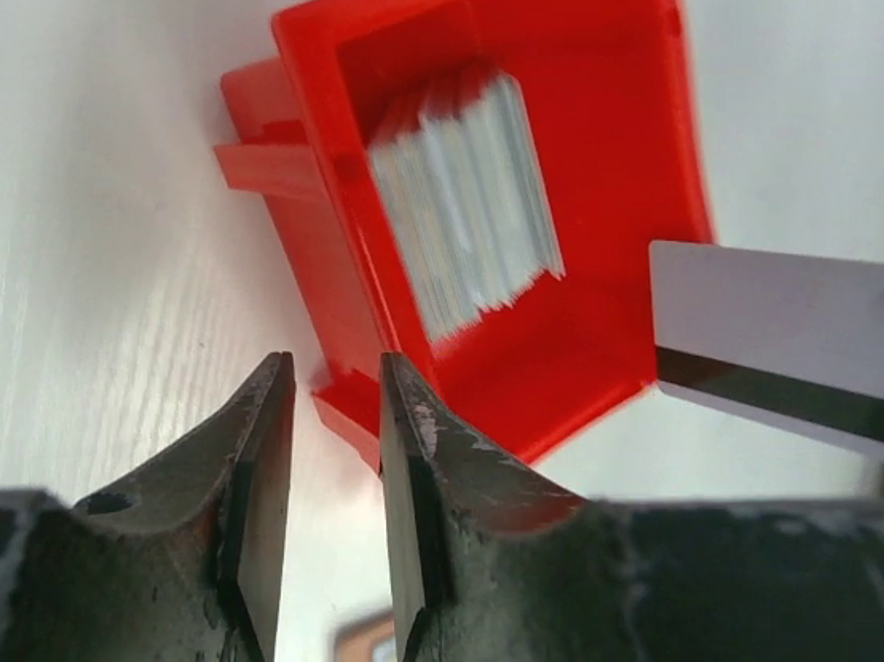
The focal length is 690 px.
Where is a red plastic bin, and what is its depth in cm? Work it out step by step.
Position in the image: (551, 3)
Edge pixels: (293, 272), (695, 141)
Span in the image = sqrt((695 - 293)^2 + (272 - 141)^2) = 423 px
True span ≈ 12.6 cm
Depth = focal length * true span / span in the image = 690 * 12.6 / 423 = 20.6 cm
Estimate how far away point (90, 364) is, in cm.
20.5
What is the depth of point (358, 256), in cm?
15.7
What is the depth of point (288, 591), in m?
0.251
